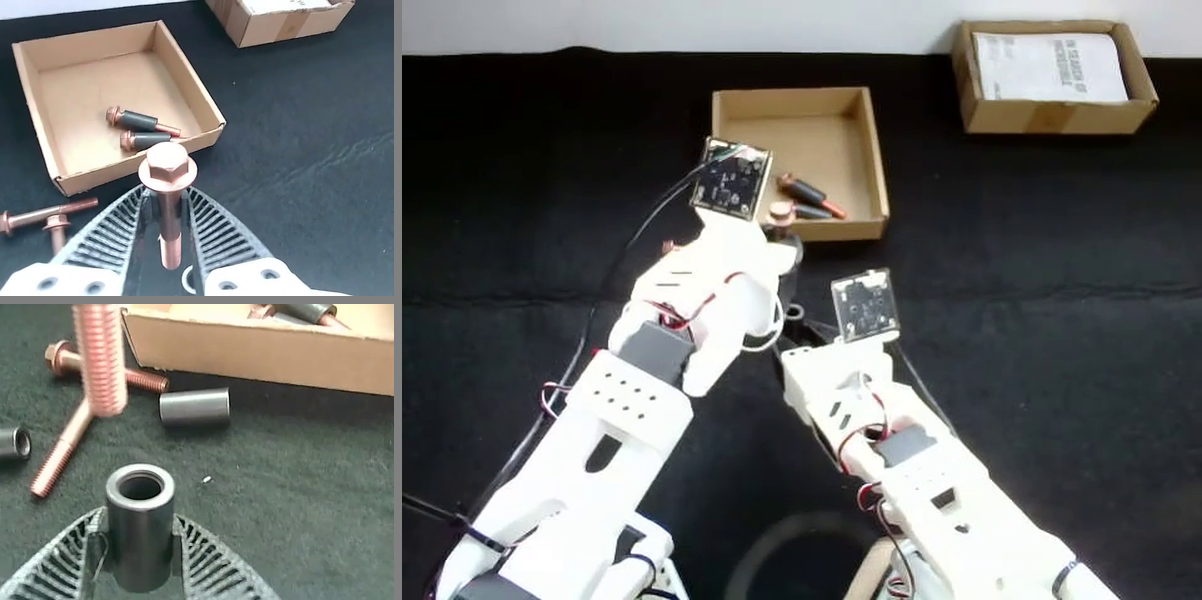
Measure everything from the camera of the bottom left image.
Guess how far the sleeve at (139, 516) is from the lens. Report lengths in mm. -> Close to 107 mm.
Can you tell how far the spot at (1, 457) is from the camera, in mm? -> The depth is 213 mm.
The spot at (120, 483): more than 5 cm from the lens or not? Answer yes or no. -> yes
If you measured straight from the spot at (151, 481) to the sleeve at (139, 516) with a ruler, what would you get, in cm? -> Around 1.3 cm, point to point.
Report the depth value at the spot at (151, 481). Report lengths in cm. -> About 11.7 cm.
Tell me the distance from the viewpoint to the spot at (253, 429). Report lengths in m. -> The depth is 0.212 m.
